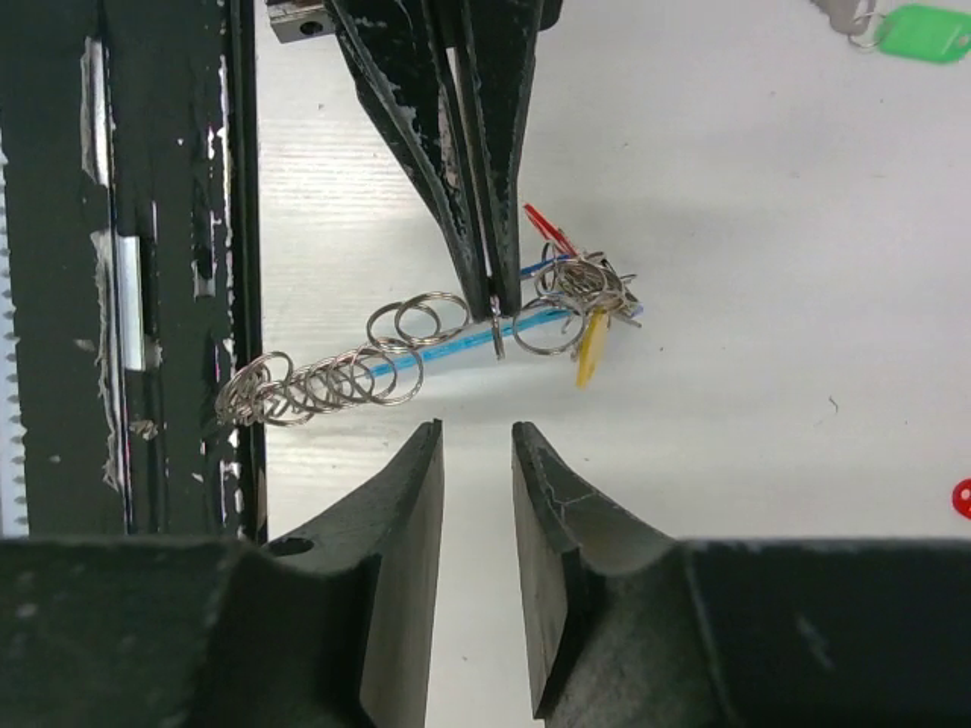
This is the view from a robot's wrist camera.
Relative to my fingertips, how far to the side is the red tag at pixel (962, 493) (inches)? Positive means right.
10.3
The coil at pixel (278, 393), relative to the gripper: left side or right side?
left
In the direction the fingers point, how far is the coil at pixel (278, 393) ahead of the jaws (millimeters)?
104
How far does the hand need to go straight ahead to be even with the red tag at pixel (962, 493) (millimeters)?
65
